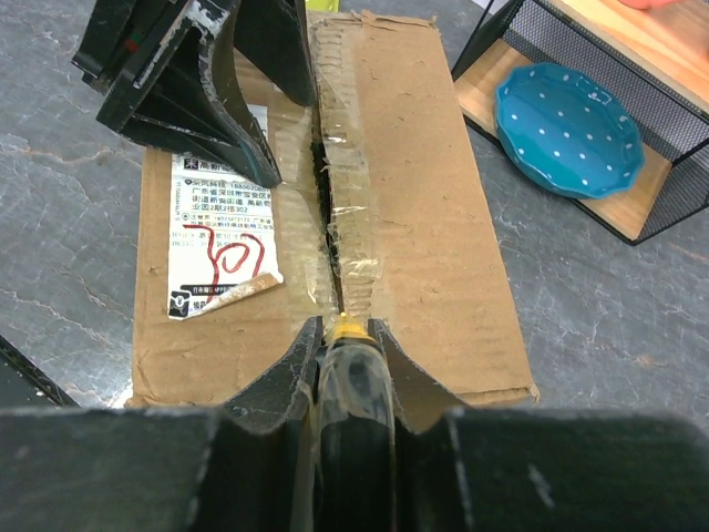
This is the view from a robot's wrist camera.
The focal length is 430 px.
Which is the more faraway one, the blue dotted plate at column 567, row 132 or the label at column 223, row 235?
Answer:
the blue dotted plate
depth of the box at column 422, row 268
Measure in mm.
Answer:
approx. 225 millimetres
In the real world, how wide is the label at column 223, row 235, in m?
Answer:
approx. 0.049 metres
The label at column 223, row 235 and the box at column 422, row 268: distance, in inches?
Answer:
approx. 4.0 inches
